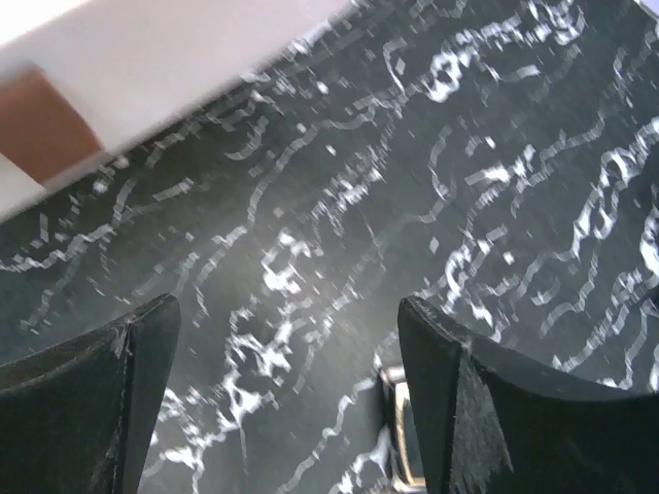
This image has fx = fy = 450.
Ranking point <567, 326> and point <30, 250> by depth, the farther comes out as point <567, 326>.
The camera sees point <330, 243> at a depth of 12.5 inches.
Of point <326, 455> and point <447, 97>, the more distant from the viewpoint is point <447, 97>.
